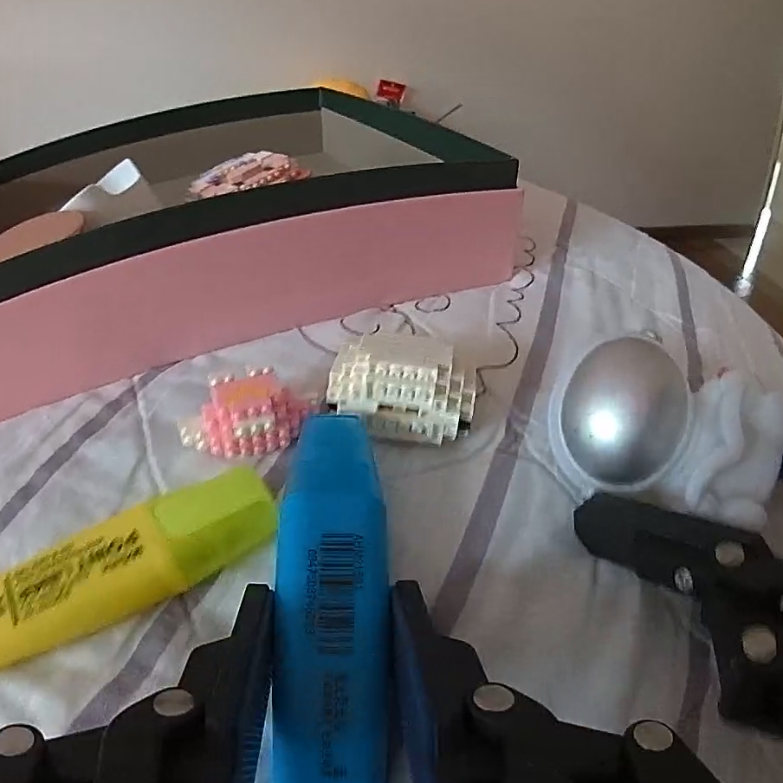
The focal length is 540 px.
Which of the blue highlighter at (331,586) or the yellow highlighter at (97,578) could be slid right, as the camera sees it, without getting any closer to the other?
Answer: the blue highlighter
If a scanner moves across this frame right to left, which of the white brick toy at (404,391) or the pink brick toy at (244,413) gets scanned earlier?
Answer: the white brick toy
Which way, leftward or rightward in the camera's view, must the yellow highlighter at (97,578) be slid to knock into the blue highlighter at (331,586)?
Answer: rightward
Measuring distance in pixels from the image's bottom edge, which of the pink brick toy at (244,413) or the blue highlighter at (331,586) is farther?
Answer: the pink brick toy
